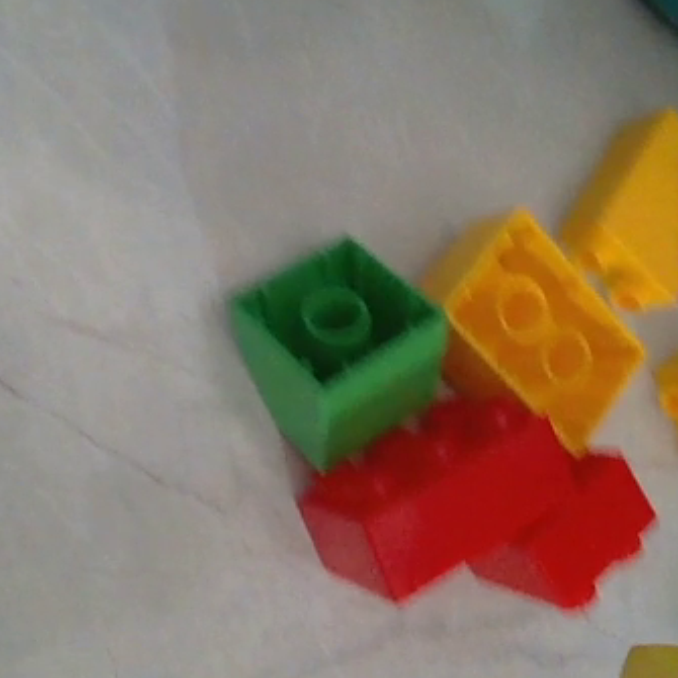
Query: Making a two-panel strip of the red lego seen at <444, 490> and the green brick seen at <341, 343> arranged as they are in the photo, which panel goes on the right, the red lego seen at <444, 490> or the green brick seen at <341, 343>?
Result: The red lego
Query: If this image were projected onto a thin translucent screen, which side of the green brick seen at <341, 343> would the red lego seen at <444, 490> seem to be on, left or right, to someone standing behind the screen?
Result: Left
